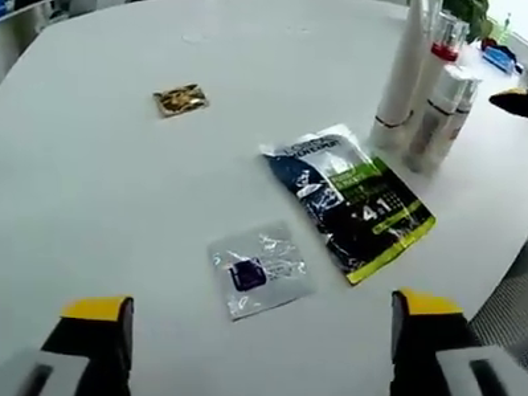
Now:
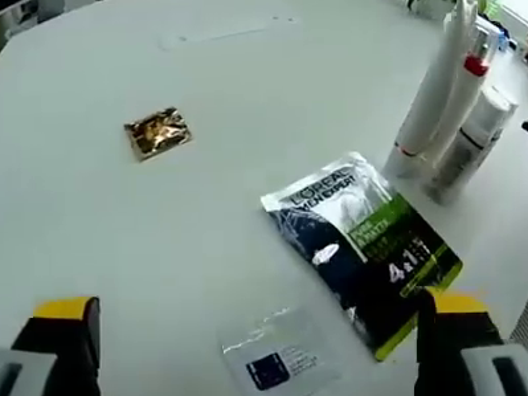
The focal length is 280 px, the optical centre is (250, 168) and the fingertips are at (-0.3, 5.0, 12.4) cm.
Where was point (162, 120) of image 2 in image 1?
[185, 91]
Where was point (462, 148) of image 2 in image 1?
[430, 117]
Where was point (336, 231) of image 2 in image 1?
[319, 174]
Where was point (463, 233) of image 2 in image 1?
[438, 198]
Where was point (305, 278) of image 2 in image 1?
[289, 207]
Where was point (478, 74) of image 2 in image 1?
[447, 59]
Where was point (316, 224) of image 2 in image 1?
[303, 168]
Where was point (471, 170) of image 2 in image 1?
[443, 140]
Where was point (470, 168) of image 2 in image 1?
[440, 136]
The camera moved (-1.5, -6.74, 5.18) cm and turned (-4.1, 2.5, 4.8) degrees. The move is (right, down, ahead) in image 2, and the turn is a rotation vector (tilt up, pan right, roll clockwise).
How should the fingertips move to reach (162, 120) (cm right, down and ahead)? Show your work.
Same point in image 1: (185, 91)
Lens distortion: small
Without the rotation = (185, 91) rotated by (4.1, -2.5, -4.8) degrees = (163, 74)
Disparity in y = 74 - 120 = -46 px
Pixels from centre = 74 - 168 = -94 px
Depth = (focal length · move down - pixels from centre · move ahead) / disparity = (280 · (-6.74) - (-94) · 5.18) / (-46) = (-1887.2 - (-486.92)) / (-46) = -1400.28 / (-46) = 30.4 cm
Right of the camera ≈ -9.9 cm
Down from the camera ≈ -5.5 cm
Offset = (right, down, depth) - fingertips = (-9.9, -5.5, 30.4) - (-0.3, 5.0, 12.4) = (-9.6, -10.5, 18.0) cm
If I closed now, would that point be between the fingertips? no
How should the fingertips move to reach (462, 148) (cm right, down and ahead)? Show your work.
Same point in image 1: (430, 117)
Lens distortion: too large to triangulate
Depth ≈ 18.5 cm
Right of the camera ≈ 17.9 cm
Down from the camera ≈ -1.7 cm
Offset = (right, down, depth) - fingertips = (17.9, -1.7, 18.5) - (-0.3, 5.0, 12.4) = (18.2, -6.7, 6.1) cm
If I closed now, would that point be between the fingertips? no
